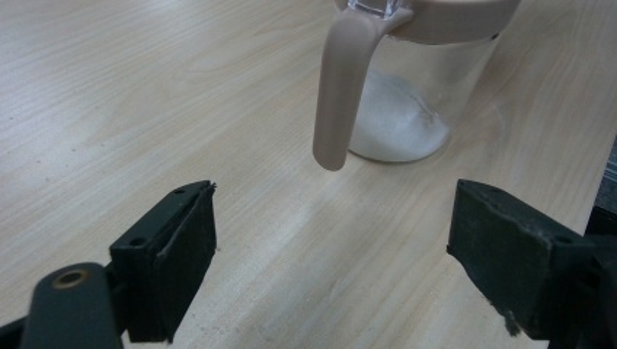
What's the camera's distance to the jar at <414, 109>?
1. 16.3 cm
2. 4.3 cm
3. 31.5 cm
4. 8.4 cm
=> 1.
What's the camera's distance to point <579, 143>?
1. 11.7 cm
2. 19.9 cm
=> 2.
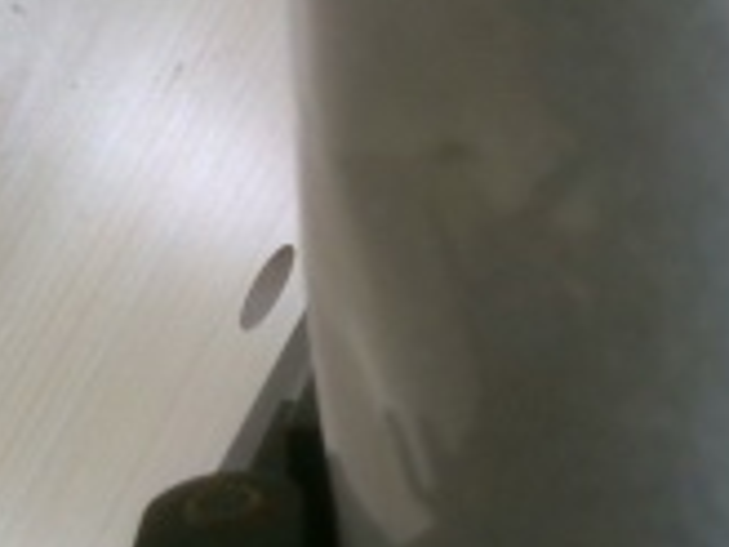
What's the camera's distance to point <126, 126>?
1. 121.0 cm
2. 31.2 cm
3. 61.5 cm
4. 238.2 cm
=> 2.
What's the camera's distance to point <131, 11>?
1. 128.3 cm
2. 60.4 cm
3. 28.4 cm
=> 3.
